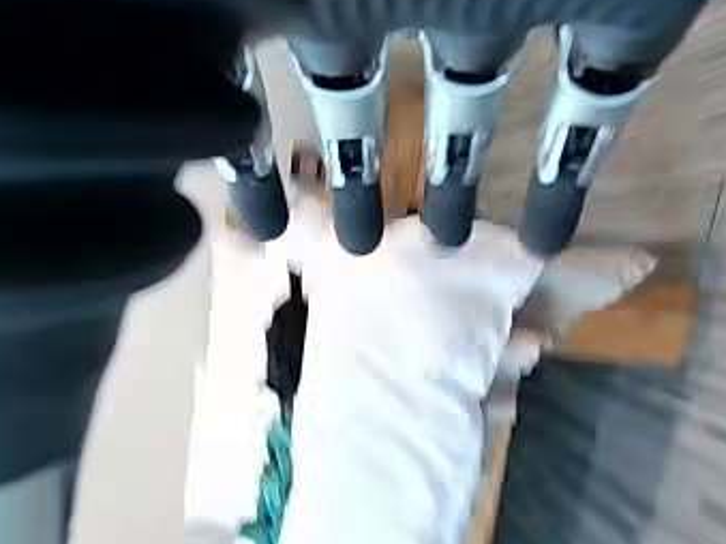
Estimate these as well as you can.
Checking the surface at <298, 313> against the surface at <97, 313>, the farther from the camera turns out to be the surface at <298, 313>.
In terms of distance to the camera, between the surface at <656, 176> and the surface at <718, 378> the larger belongs to the surface at <656, 176>.
The depth of the surface at <572, 298> is 0.966 meters.
The extra depth of the surface at <718, 313> over the surface at <446, 170> is 0.839 meters.
